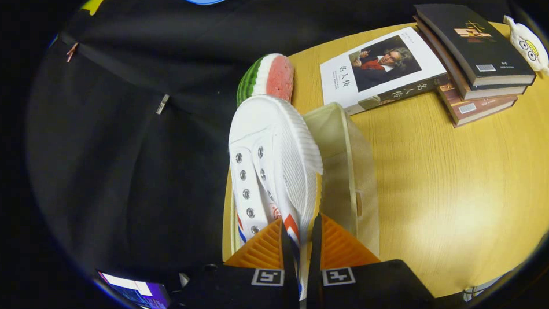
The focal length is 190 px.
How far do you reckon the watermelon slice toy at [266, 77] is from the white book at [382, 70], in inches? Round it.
approximately 11 in

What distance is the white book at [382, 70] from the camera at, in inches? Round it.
approximately 12 in

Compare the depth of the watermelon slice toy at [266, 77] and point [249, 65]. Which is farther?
point [249, 65]

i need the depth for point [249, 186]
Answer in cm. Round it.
approximately 15 cm

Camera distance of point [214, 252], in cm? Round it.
approximately 92 cm

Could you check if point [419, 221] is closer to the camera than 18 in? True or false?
true

